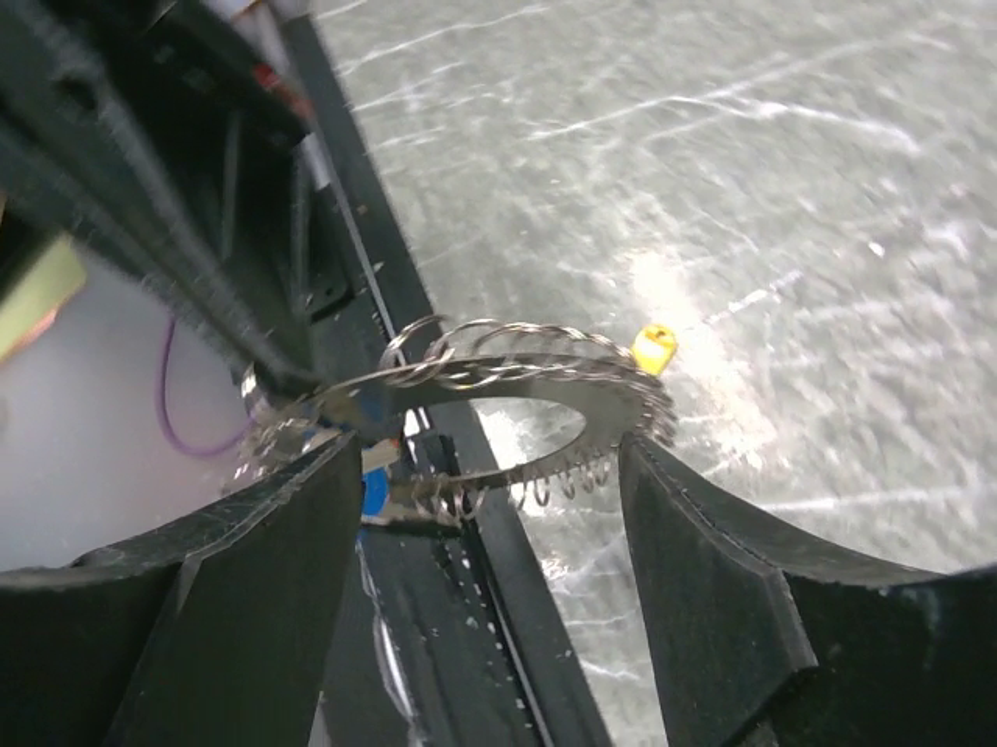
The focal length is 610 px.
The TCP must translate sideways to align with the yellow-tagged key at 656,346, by 9.2 centimetres right.
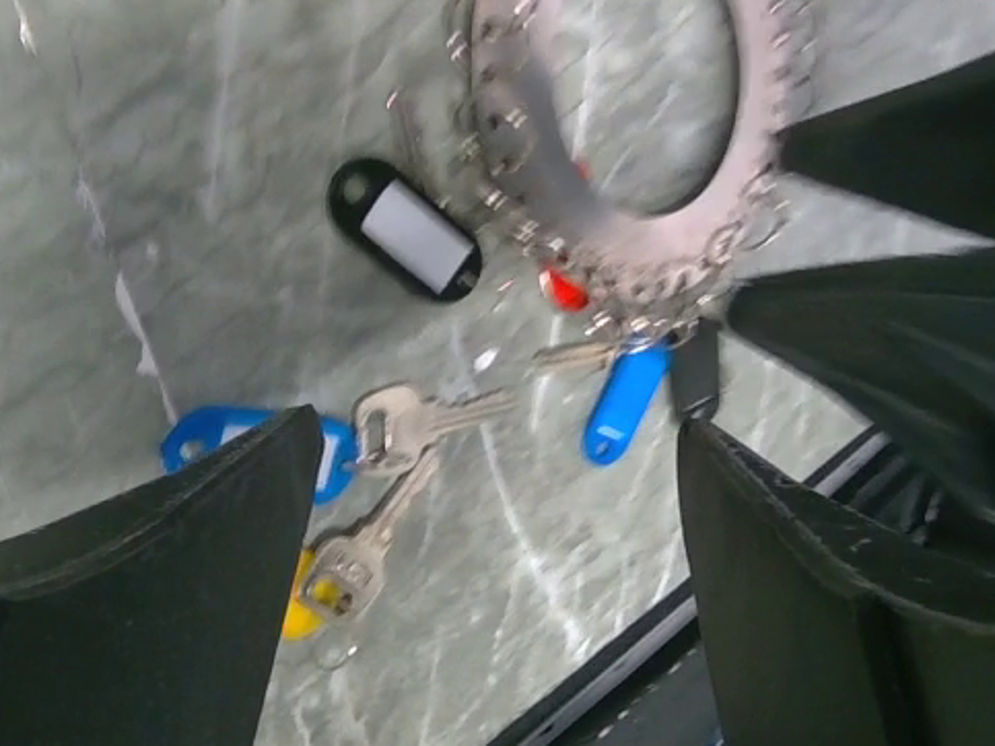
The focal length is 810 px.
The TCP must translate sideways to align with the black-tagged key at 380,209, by 3.1 centimetres left.
